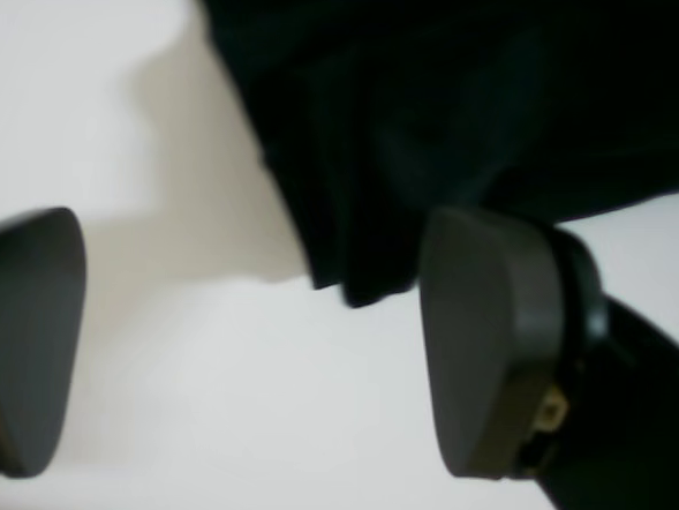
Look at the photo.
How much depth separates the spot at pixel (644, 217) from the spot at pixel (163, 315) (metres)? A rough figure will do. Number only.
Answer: 0.03
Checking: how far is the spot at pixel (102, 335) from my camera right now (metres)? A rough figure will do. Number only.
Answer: 0.21
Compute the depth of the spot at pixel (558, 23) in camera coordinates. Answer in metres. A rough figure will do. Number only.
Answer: 0.15
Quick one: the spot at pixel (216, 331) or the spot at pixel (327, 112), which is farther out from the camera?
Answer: spot at pixel (216, 331)
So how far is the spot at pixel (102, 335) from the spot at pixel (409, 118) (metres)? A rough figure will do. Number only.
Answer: 0.13
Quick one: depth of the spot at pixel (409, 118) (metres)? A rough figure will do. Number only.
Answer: 0.16
